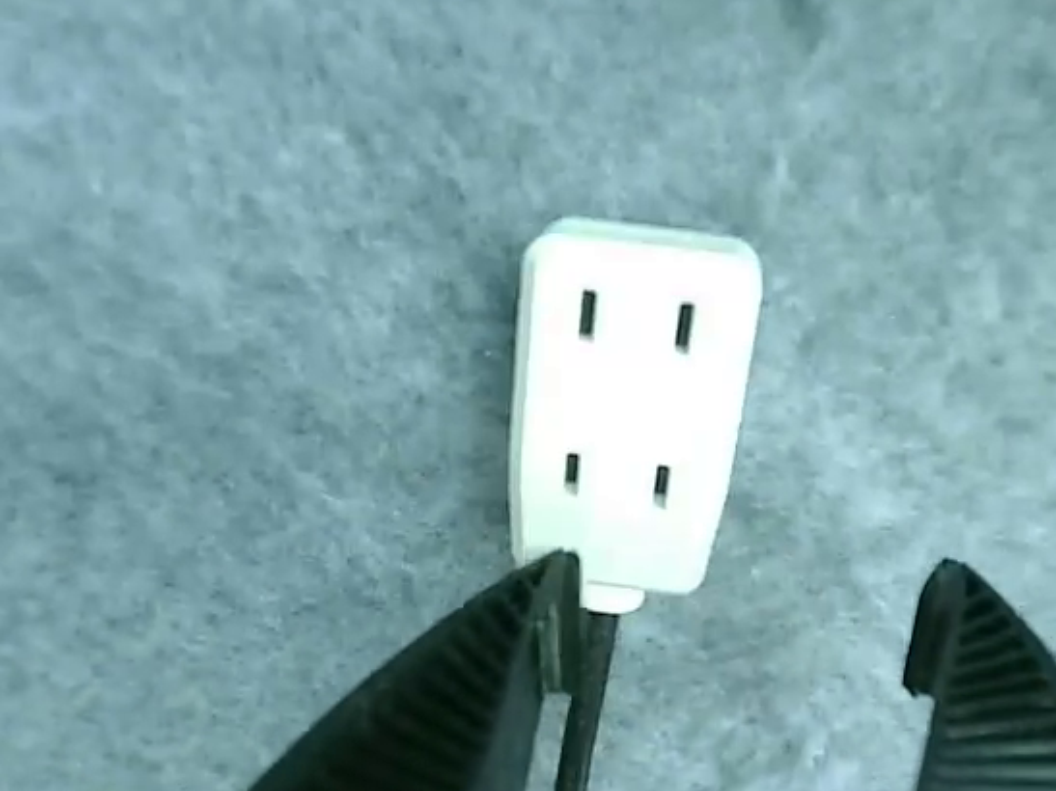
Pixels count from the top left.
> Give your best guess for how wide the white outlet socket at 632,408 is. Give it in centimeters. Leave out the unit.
3.0
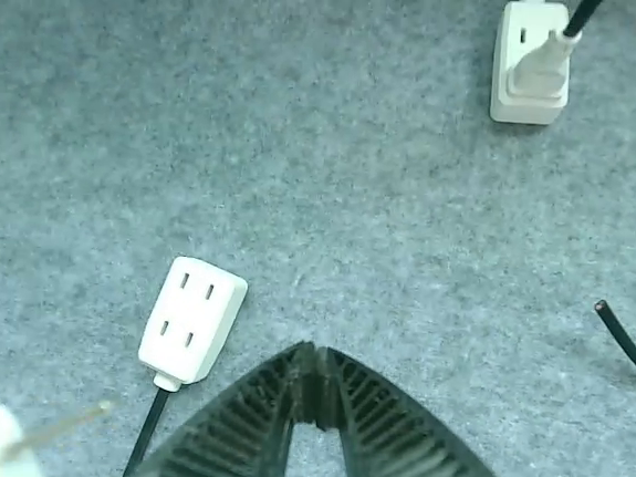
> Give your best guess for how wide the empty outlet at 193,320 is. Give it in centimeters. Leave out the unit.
3.3
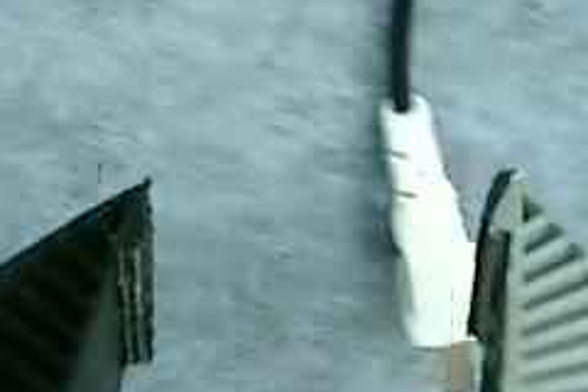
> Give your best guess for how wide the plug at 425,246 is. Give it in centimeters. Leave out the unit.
1.1
